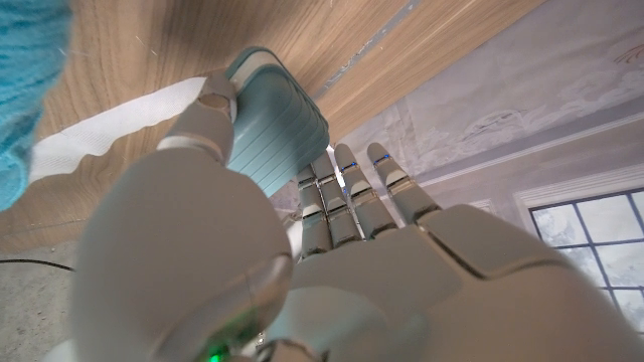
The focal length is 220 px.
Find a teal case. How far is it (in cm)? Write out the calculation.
Location: (280, 126)
Edge pixels: (237, 94), (300, 170)
Size in pixels = √((300 − 237)² + (170 − 94)²) = 99 px
Physical size ≈ 5.8 cm
Distance from the camera = focal length × physical size ÷ size in pixels = 220 × 5.8 ÷ 99 = 12.9 cm
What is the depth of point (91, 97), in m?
0.234
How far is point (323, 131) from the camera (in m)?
0.140
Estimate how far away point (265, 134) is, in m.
0.121
